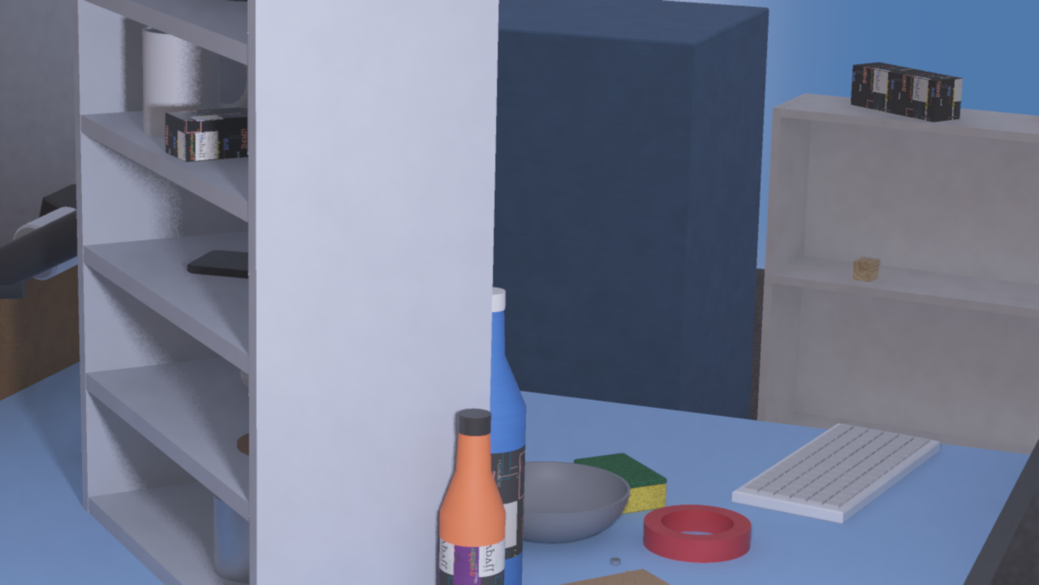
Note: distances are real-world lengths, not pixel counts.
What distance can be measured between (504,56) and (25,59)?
2.107 metres

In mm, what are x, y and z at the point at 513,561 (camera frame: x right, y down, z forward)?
(-6, 262, 2400)

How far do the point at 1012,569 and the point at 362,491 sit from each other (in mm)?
578

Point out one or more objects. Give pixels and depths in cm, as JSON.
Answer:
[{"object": "keyboard", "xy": [837, 473], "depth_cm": 274.9}, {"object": "bowl", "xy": [571, 496], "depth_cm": 264.6}]

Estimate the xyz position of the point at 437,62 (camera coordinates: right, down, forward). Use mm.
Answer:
(-71, -202, 2155)

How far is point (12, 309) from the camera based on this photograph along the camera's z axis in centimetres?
300.2

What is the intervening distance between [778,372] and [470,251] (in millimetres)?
2332

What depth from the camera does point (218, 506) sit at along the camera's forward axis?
2375 millimetres

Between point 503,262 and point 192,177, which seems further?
point 503,262

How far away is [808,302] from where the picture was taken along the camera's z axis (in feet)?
14.917

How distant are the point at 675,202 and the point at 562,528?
2.413 m

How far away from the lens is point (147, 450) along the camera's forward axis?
2.629 m

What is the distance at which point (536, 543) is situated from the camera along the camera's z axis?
8.385 ft

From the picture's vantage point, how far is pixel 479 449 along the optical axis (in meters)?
2.203

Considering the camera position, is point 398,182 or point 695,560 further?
point 695,560

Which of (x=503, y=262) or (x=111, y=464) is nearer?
(x=111, y=464)

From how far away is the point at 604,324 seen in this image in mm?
4979

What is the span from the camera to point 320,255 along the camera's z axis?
2.144 metres
